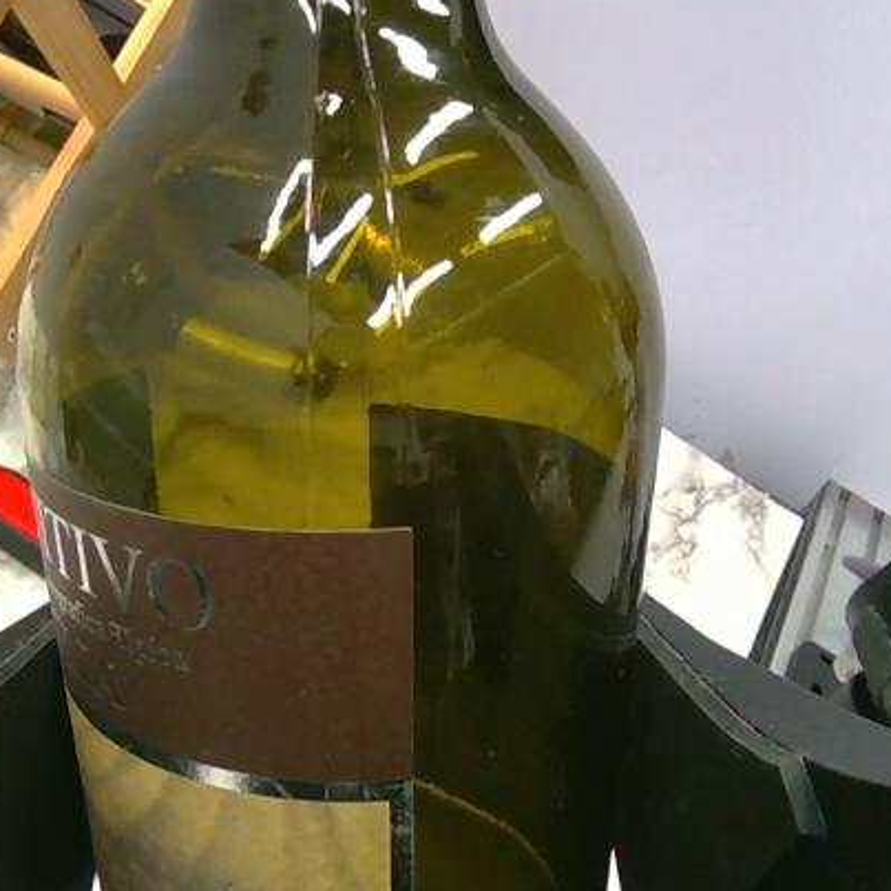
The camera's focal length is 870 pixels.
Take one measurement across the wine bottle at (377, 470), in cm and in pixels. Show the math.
Real size ≈ 6.7 cm
Opposite edges: (29, 470), (653, 470)
Size in the image = 653 − 29 = 624 px
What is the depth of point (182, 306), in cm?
7.5
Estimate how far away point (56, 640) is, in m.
0.11
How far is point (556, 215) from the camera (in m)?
0.08
